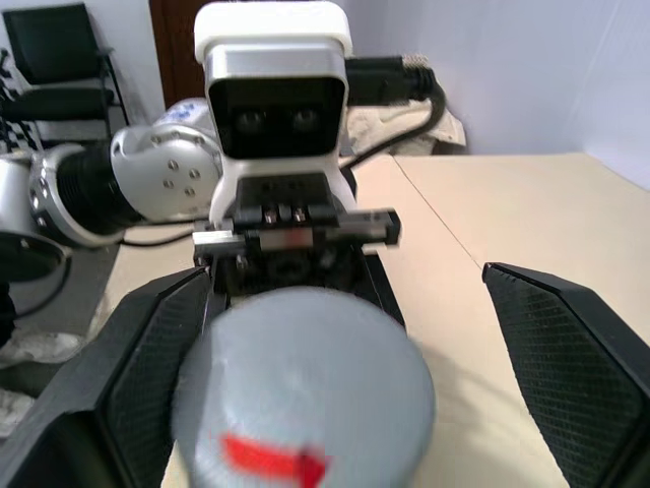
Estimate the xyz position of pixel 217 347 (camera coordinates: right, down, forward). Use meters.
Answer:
(-0.019, 0.022, 0.080)

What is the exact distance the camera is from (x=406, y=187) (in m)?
0.59

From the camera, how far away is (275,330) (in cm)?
8.1

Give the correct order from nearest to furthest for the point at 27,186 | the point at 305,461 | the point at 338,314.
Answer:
the point at 305,461 → the point at 338,314 → the point at 27,186

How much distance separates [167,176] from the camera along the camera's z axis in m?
0.22

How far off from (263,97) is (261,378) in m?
0.08

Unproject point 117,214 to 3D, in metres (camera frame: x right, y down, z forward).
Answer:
(-0.115, -0.014, 0.233)

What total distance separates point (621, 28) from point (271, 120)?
852 mm

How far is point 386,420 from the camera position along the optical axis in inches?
2.74

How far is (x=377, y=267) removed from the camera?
0.14 m

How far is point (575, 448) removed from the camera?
0.221 feet

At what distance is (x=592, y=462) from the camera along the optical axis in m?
0.06

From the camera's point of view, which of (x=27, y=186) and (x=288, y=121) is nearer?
(x=288, y=121)

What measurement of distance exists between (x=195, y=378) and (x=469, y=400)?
27.5 centimetres

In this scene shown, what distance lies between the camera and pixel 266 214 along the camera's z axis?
12.8 centimetres

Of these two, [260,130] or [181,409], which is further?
[260,130]

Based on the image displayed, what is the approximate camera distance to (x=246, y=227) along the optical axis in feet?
0.41

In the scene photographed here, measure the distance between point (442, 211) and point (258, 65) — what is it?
0.46 m

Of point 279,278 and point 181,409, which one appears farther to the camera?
point 279,278

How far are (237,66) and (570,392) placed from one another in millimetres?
106

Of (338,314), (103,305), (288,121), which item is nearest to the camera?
(338,314)

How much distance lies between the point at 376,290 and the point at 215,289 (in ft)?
0.18

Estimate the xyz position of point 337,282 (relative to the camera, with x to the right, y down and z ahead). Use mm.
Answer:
(9, 16, 147)
